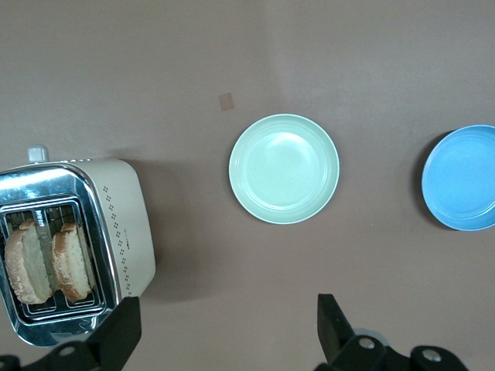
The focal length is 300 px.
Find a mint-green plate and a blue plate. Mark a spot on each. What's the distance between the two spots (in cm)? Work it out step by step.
Mint-green plate: pixel (284, 158), depth: about 55.5 cm
Blue plate: pixel (458, 182), depth: about 56.8 cm
Offset across the image: about 33.8 cm
Depth offset = 56.8 - 55.5 = 1.3 cm
Total distance = sqrt(offset across the image^2 + depth offset^2) = sqrt(33.8^2 + 1.3^2) = 33.8 cm
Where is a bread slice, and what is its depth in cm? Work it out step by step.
Location: (25, 262)
Edges: (17, 230), (34, 303)
Size in pixels = sqrt((34 - 17)^2 + (303 - 230)^2) = 75 px
Real size: about 9.1 cm
Depth = focal length * real size / size in pixels = 300 * 9.1 / 75 = 36.4 cm
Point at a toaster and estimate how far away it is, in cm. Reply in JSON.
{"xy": [95, 193], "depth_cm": 38.9}
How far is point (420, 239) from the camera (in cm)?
58.9
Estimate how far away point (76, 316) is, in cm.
40.6
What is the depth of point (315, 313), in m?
0.606
